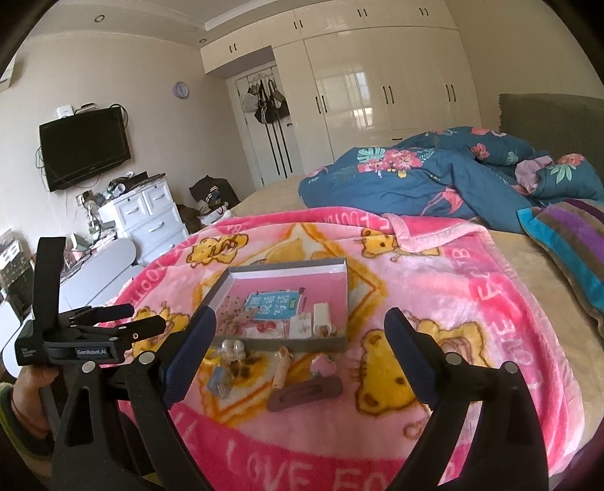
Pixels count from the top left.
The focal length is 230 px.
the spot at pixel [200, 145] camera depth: 240 cm
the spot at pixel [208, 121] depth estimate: 251 cm
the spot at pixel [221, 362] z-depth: 36 cm
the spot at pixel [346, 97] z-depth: 223 cm
